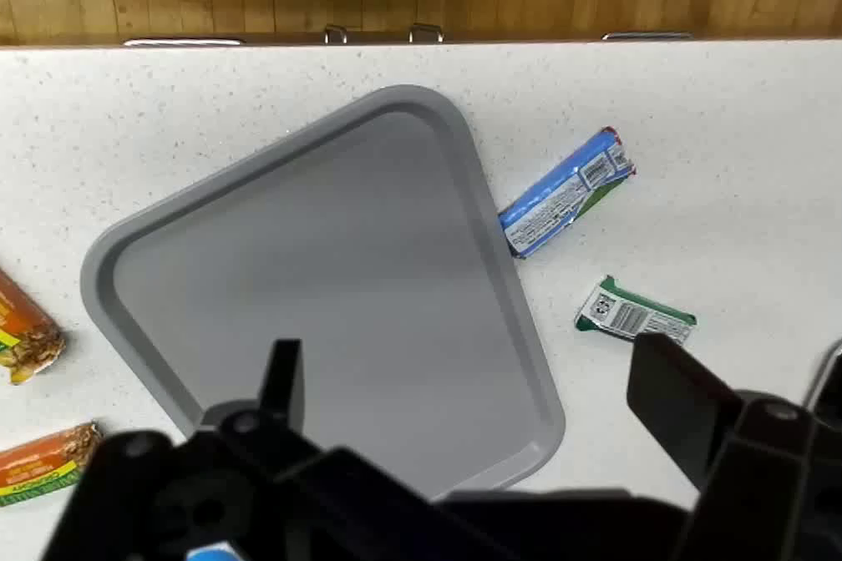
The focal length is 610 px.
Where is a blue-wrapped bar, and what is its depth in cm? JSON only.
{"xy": [567, 195], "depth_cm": 48.5}
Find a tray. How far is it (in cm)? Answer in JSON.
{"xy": [331, 274], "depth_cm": 48.4}
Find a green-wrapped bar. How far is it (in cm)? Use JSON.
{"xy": [636, 314], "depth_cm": 55.4}
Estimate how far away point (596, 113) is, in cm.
48.0
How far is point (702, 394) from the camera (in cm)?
12.7
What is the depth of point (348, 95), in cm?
43.0
